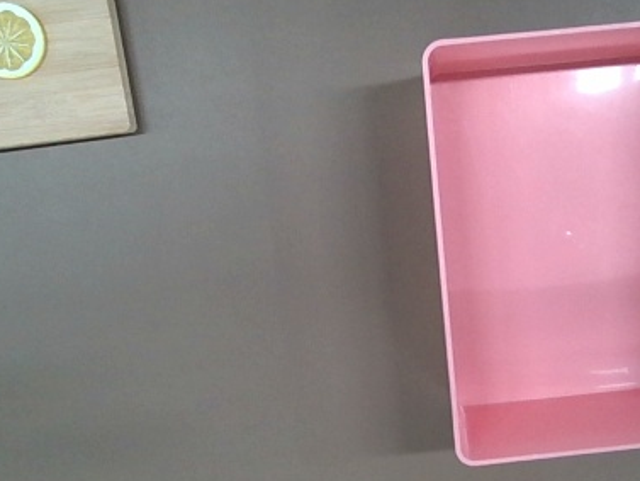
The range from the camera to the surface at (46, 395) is 62.9 cm.
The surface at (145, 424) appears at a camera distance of 62.4 cm.
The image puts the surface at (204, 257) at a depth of 60.0 cm.
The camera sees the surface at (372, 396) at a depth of 59.9 cm.
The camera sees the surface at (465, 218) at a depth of 57.2 cm.
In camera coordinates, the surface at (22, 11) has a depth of 57.6 cm.
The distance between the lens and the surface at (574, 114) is 55.1 cm.
